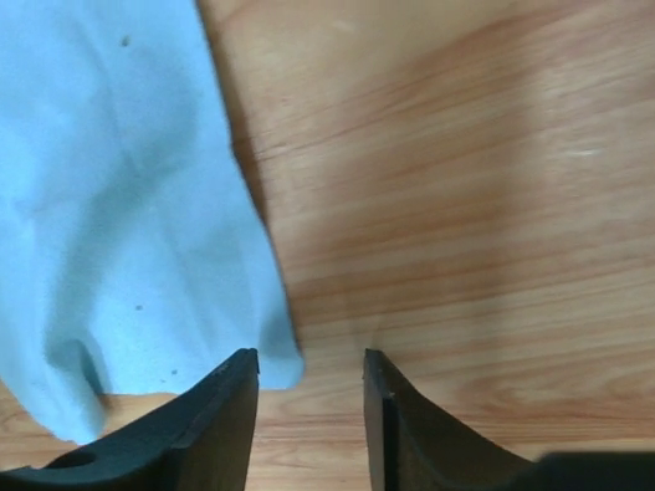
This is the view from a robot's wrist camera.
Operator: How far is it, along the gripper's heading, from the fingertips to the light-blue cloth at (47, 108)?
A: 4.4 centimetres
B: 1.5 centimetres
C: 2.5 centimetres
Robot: A
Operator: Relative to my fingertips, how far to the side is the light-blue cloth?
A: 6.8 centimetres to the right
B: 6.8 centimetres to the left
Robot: B
